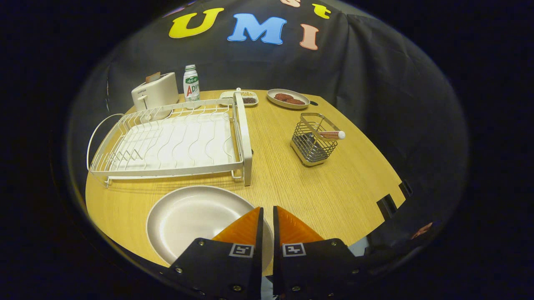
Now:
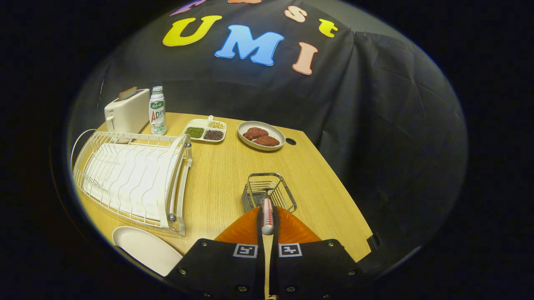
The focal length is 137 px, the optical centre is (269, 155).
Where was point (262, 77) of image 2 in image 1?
[275, 54]
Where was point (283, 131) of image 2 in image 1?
[305, 95]
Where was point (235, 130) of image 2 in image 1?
[264, 96]
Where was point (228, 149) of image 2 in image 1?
[264, 110]
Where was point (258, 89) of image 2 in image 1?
[274, 64]
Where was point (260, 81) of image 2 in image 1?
[274, 57]
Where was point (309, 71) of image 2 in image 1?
[315, 47]
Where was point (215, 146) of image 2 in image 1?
[252, 108]
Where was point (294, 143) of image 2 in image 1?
[317, 104]
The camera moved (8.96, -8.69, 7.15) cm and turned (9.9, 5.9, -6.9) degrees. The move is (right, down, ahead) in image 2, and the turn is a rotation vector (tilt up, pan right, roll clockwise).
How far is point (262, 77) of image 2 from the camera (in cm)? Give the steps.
In image 1: (275, 54)
Lens distortion: too large to triangulate
Depth ≈ 68.7 cm
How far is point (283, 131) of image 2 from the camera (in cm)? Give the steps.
In image 1: (305, 95)
Lens distortion: too large to triangulate
Depth ≈ 73.7 cm
